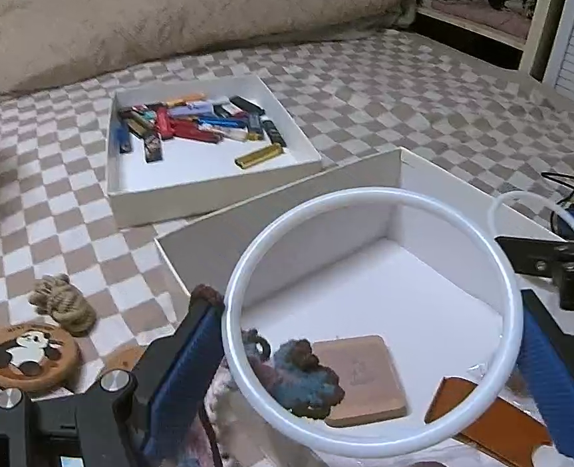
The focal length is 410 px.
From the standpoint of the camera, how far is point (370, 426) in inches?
11.26

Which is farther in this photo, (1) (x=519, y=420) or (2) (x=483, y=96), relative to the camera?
(2) (x=483, y=96)

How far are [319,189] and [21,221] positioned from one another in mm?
385

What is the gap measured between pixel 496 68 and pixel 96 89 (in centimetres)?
98.2

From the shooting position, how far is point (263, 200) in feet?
1.056

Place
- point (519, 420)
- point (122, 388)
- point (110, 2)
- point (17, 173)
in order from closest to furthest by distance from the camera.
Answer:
1. point (122, 388)
2. point (519, 420)
3. point (17, 173)
4. point (110, 2)

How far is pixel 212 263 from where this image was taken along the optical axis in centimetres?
32.1

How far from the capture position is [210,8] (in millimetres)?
822

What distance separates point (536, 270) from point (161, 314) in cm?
31.4

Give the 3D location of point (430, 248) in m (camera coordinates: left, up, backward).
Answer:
(-0.149, -0.018, -0.411)

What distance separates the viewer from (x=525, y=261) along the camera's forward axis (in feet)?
0.575

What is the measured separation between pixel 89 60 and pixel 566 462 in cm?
99.1

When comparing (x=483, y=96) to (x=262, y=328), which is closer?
(x=262, y=328)

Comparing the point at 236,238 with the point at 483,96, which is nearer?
the point at 236,238

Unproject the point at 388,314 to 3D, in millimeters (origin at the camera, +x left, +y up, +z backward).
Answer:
(-92, -77, -371)

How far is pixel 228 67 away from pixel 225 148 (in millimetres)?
333

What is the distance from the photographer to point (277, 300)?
38.4 cm

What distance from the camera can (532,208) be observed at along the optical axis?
503mm

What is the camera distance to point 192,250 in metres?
0.303

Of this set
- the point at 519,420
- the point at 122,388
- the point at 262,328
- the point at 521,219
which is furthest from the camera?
the point at 262,328

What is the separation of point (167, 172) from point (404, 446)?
51.4 cm

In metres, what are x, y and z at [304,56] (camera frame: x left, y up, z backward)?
(-0.032, 0.422, -0.924)

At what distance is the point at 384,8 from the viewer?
3.356ft
